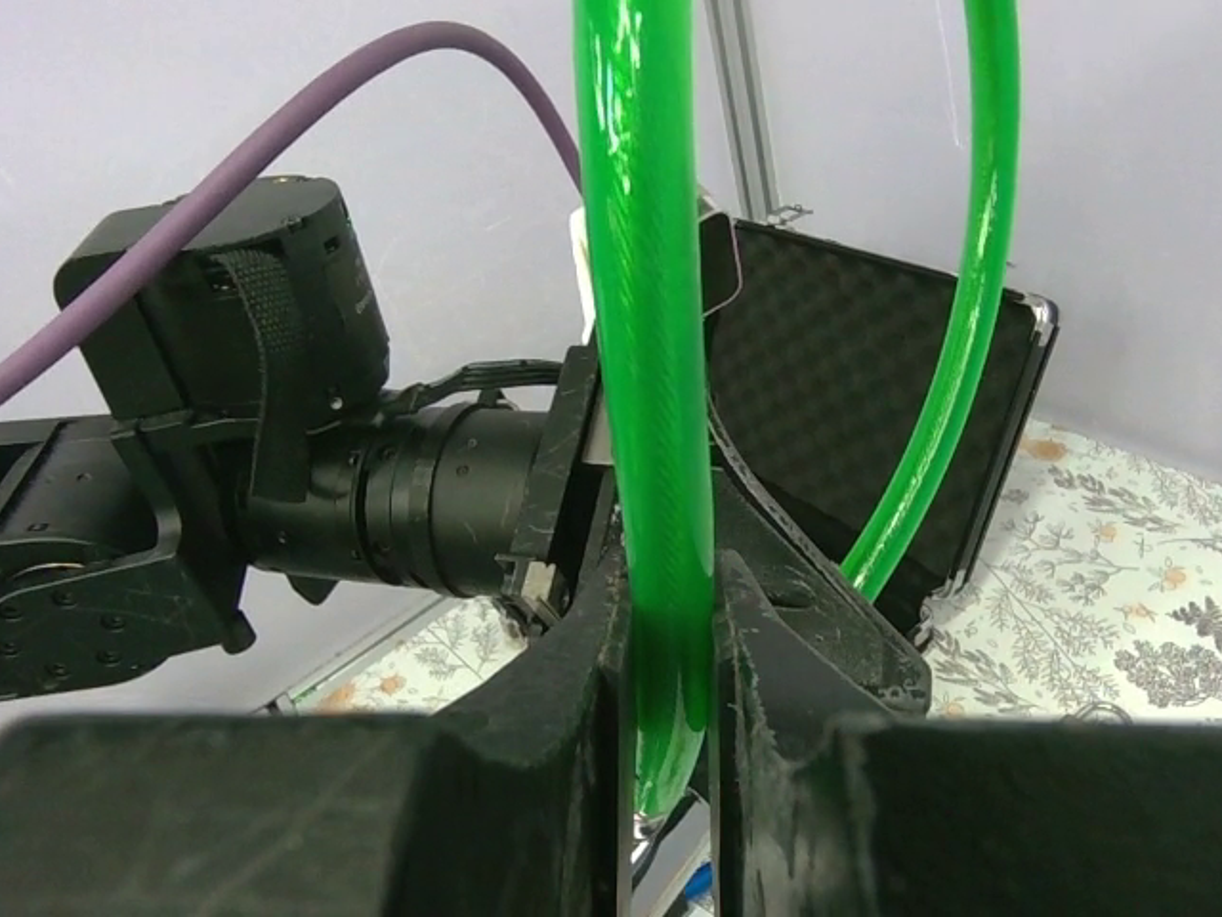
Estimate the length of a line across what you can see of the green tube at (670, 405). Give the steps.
Real size ≈ 1.2 cm
Edge pixels: (608, 408), (706, 404)
Size in the image = √((706 − 608)² + (408 − 404)²) = 98 px
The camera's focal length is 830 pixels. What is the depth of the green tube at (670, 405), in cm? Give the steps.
Distance from the camera = focal length × real size / size in the image = 830 × 1.2 / 98 = 10.2 cm
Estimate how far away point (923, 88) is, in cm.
66.2
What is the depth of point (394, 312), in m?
0.679
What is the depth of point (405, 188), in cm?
64.7
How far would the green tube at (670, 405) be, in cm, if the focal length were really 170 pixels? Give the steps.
Distance from the camera = focal length × real size / size in the image = 170 × 1.2 / 98 = 2.1 cm
